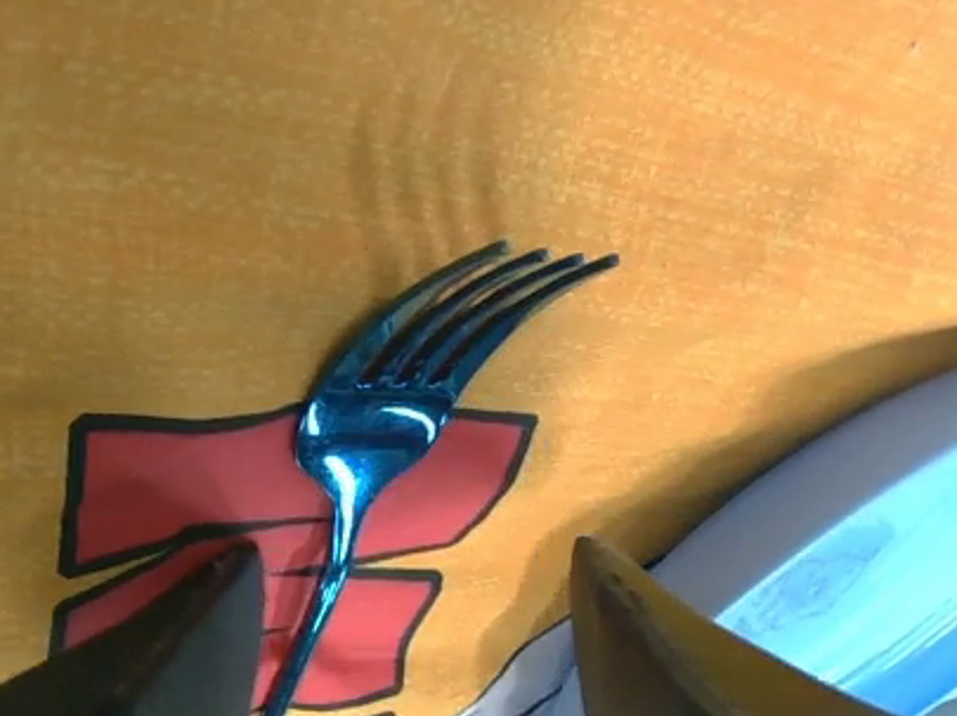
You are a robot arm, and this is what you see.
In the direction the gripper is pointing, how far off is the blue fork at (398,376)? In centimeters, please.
0.7cm.
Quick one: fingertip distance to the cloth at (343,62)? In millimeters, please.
80mm.
